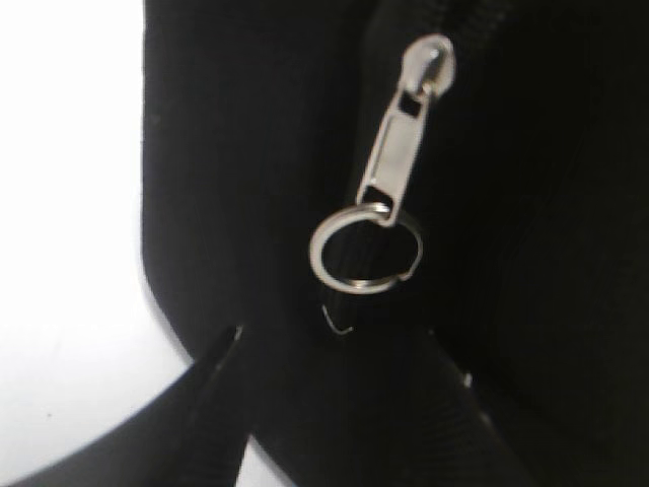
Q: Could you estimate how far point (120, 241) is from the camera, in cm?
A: About 21.9 centimetres
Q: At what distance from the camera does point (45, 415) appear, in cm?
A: About 16.7 centimetres
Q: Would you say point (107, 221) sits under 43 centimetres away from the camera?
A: Yes
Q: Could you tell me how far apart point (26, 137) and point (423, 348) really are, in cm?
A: About 23.5 centimetres
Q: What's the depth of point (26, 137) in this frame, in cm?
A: About 25.2 centimetres
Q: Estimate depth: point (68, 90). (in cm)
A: About 28.2 centimetres
